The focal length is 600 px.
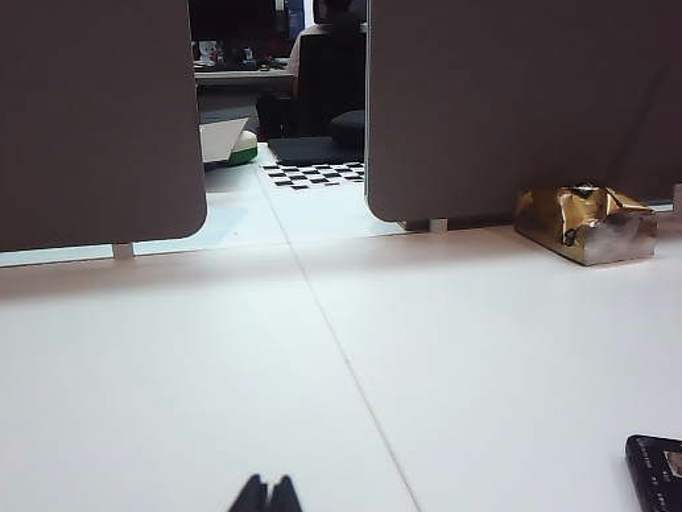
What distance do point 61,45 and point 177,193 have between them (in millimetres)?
187

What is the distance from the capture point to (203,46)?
3.558 m

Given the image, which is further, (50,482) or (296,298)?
(296,298)

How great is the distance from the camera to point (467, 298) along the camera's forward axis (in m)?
0.603

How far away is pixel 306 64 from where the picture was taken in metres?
2.844

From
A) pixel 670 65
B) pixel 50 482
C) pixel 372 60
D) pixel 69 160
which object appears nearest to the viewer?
pixel 50 482

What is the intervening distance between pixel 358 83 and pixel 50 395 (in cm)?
260.1

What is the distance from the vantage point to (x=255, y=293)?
2.014 ft

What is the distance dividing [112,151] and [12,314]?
201 mm

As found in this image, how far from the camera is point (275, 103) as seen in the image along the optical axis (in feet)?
10.567

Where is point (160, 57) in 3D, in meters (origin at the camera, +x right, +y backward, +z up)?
(-0.188, -0.628, 0.207)

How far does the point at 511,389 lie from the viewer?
450mm

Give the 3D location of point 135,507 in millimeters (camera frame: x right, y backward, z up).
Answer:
(-117, -338, -143)

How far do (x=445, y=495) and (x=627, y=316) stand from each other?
31.3 centimetres

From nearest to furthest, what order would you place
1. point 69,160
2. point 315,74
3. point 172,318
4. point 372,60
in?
point 172,318
point 69,160
point 372,60
point 315,74

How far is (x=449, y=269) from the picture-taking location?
2.217 ft

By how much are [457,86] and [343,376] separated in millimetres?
411

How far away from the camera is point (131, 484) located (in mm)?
356

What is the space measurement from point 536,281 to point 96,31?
51.9 cm

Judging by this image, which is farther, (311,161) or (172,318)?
(311,161)

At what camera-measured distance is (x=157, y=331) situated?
0.536 metres

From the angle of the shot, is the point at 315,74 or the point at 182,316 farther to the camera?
the point at 315,74

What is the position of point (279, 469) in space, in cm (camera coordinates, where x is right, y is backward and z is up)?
(-3.8, -36.9, -13.2)
